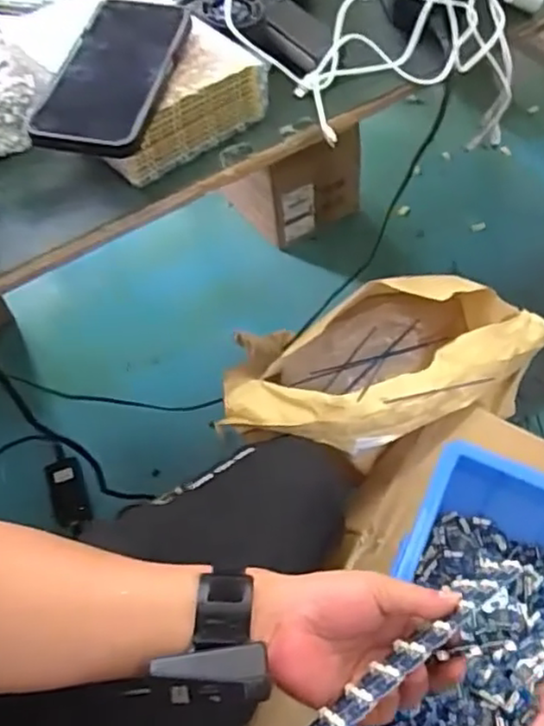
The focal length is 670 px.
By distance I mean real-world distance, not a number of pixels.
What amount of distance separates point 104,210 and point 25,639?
12.11 inches

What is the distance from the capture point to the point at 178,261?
4.868 feet

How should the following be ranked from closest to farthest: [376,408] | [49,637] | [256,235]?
[49,637]
[376,408]
[256,235]

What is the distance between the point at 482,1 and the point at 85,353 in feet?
3.15

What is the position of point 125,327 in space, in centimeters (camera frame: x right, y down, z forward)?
(-28.2, -6.4, 140.1)

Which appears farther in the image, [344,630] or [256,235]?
[256,235]

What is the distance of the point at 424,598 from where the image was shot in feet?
1.40

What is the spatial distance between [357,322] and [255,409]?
195mm

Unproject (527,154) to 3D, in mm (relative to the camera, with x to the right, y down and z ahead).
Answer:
(622, -500, 1582)

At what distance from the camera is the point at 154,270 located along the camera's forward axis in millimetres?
1473

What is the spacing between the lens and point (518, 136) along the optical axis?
160.6 cm

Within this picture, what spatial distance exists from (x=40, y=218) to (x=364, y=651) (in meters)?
0.40

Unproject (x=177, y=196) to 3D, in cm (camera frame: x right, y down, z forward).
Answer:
(-7.0, -12.9, 55.4)

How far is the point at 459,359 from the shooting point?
30.03 inches

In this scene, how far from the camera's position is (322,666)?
42.0cm

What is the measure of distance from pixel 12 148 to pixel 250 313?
0.85 m

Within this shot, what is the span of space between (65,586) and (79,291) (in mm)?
1080

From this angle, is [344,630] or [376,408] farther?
[376,408]

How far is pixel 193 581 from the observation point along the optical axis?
17.21 inches

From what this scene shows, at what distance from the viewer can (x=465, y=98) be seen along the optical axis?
1.47 m

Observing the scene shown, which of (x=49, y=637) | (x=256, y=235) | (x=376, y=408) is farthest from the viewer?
(x=256, y=235)

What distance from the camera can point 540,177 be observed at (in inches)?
60.23
